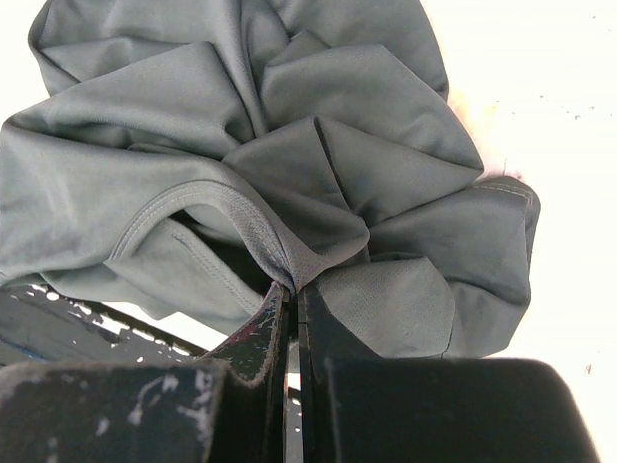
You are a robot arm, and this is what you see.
Next: the spot at 292,338 or the spot at 24,293, which is closer to the camera?
A. the spot at 24,293 B. the spot at 292,338
Answer:
B
Of the spot at 207,39 and the spot at 121,320, which one is farther from the camera?
A. the spot at 121,320 B. the spot at 207,39
Answer:
A
I want to know how far the spot at 527,331 is from the camera.
A. 7.9 cm B. 13.4 cm C. 22.7 cm
Answer:
C
Looking at this photo, what's the depth of the spot at 471,131?
A. 22.3 cm B. 15.6 cm
Answer:
A
the depth at the spot at 402,31?
A. 21.1 cm B. 58.3 cm C. 35.1 cm D. 12.7 cm
Answer:
A
